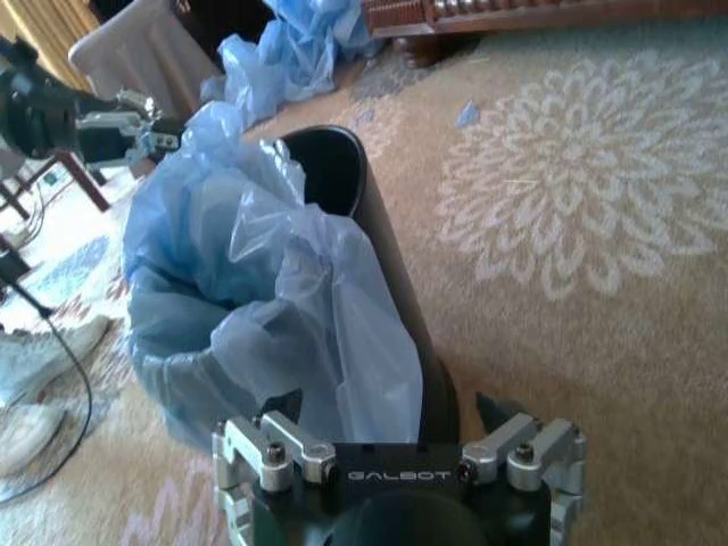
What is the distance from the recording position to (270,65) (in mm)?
1254

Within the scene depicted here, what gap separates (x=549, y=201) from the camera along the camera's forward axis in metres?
0.546

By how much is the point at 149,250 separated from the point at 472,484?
291 millimetres

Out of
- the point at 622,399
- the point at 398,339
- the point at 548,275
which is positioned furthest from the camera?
the point at 548,275

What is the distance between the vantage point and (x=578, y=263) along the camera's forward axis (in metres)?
0.467

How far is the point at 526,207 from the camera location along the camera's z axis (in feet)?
1.837

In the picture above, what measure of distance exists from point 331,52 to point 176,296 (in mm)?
1050

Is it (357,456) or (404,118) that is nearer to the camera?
(357,456)

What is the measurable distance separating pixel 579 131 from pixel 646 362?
342 mm

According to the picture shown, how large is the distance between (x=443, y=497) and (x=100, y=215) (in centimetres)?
192.5

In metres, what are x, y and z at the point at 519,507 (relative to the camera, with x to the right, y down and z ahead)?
(0.045, 0.051, 0.110)

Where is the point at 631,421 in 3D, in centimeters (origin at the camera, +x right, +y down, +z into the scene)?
(25.1, 10.2, 34.8)

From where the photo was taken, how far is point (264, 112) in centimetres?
129.6

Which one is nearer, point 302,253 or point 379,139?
point 302,253

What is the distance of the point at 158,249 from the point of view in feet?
0.998

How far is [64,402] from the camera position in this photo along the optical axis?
0.802 m

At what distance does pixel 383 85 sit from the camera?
3.460 ft
